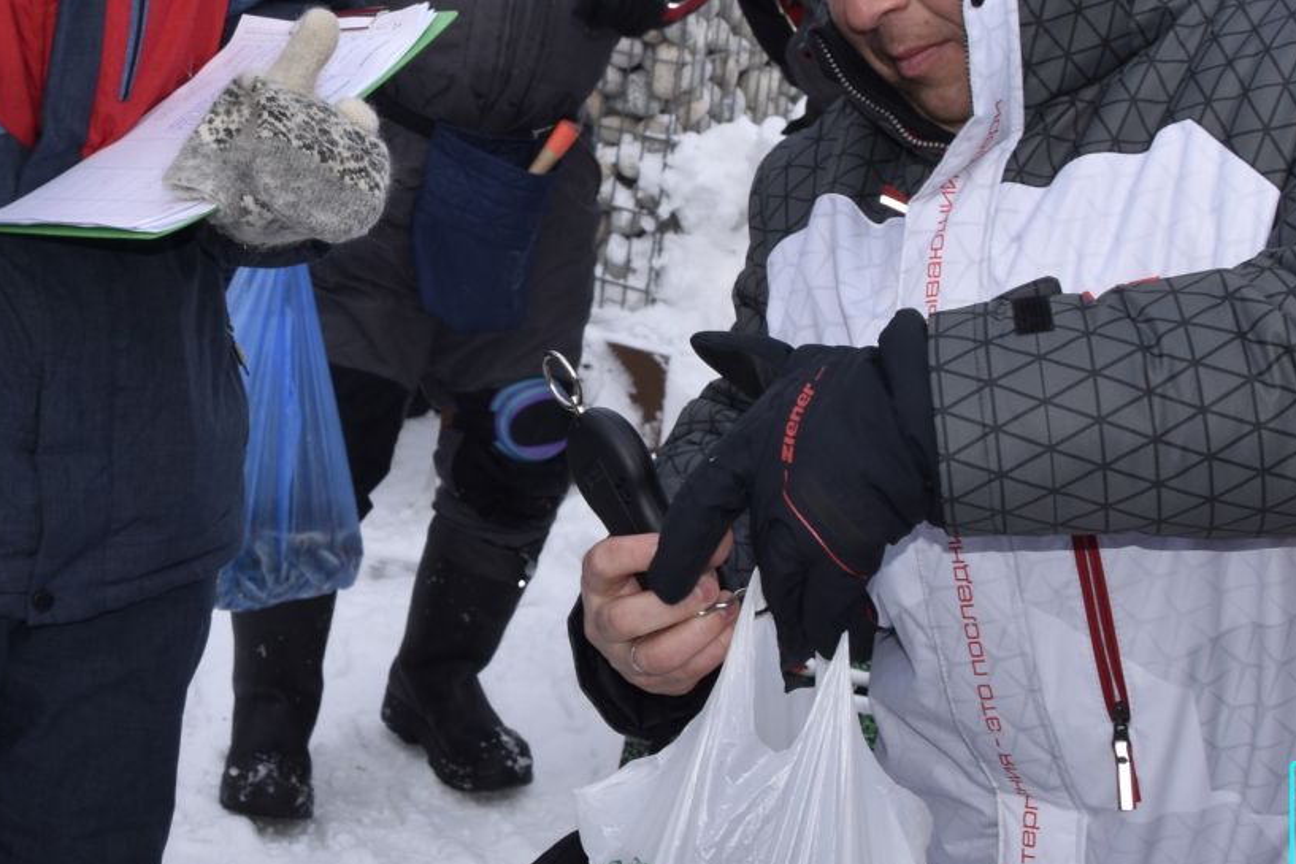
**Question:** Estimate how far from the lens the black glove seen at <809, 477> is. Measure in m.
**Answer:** 1.21 metres

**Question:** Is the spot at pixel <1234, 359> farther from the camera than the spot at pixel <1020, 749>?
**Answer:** no

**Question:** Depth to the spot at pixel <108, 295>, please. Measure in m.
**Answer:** 1.79 metres

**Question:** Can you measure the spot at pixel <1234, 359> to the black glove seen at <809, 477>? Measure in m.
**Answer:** 0.21 metres

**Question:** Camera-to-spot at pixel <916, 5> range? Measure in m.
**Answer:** 1.43 metres

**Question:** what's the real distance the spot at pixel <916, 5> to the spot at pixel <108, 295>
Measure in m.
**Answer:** 0.66 metres

